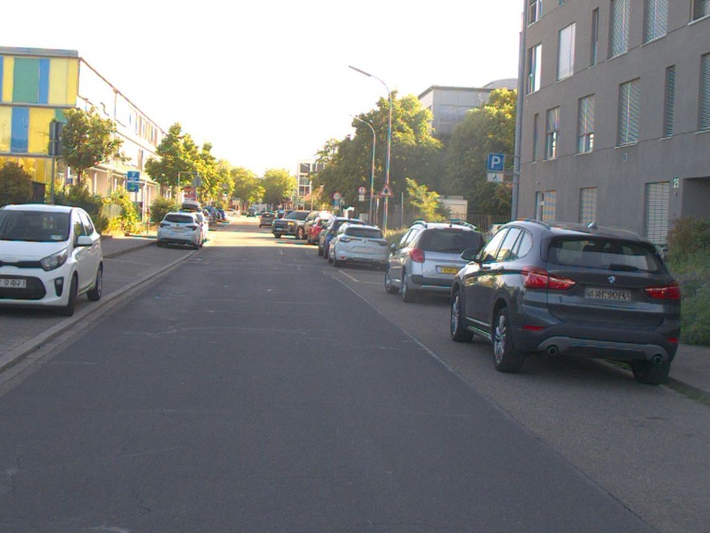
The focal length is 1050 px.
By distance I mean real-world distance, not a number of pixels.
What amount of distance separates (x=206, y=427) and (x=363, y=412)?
1.43 meters

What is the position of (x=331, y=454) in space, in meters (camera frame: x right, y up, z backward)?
(-0.16, -1.20, -7.16)

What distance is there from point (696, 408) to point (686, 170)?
28.1 metres

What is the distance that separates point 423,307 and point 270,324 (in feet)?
15.9

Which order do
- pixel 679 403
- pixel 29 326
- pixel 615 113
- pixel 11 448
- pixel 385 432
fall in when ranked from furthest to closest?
pixel 615 113
pixel 29 326
pixel 679 403
pixel 385 432
pixel 11 448

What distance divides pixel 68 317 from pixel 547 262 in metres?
7.15

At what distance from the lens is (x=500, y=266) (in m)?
12.2

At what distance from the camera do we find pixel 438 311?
735 inches

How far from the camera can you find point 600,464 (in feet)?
24.0

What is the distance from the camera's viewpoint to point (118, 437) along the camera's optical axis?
7354 mm

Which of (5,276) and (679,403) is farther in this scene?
(5,276)

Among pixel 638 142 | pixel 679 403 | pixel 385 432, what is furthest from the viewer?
pixel 638 142

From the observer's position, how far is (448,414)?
28.9 feet

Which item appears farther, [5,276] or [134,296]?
[134,296]

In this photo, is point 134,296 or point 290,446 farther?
point 134,296

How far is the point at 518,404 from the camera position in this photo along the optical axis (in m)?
9.56

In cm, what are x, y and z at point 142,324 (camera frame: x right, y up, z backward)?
(-293, -77, -1440)

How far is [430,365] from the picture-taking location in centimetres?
1164

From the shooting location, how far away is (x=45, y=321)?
1412 centimetres

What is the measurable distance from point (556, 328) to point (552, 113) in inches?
1738

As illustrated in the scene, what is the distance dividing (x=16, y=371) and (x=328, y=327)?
552 cm

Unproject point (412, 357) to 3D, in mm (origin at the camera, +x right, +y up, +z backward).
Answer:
(645, -992, -12202)

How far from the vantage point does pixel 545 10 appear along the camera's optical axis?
55.1 m
